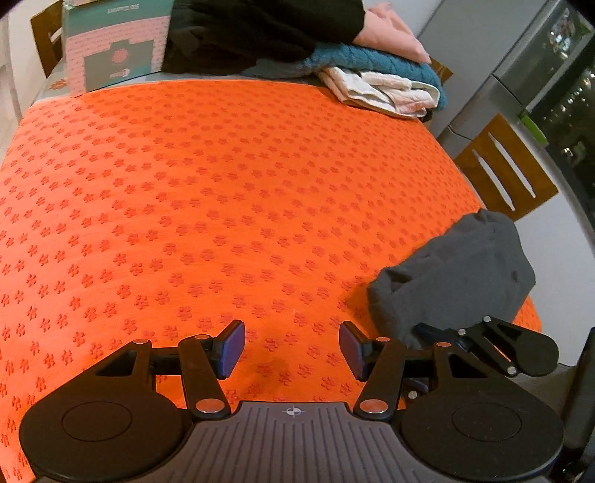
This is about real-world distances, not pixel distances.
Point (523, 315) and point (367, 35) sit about 59.6 centimetres from each other.
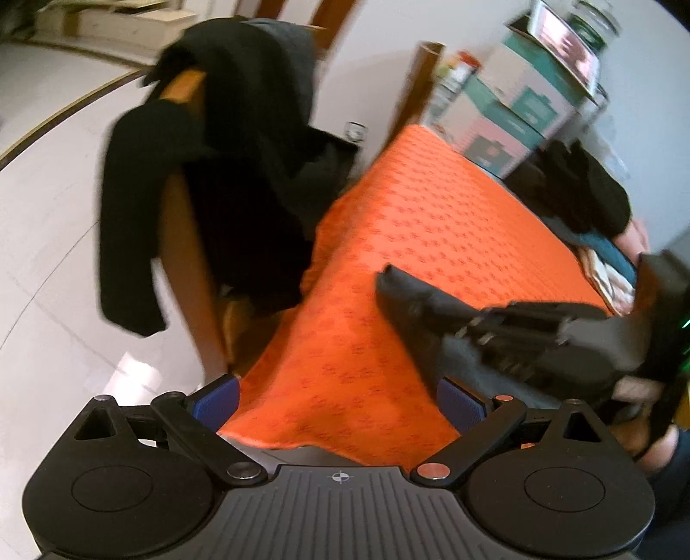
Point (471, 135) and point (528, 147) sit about 14.3 centimetres from each other.
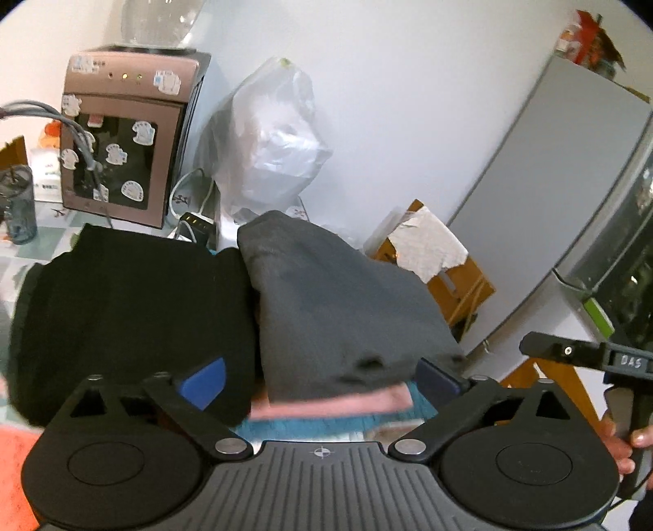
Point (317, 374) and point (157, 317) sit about 14.4 centimetres from each other.
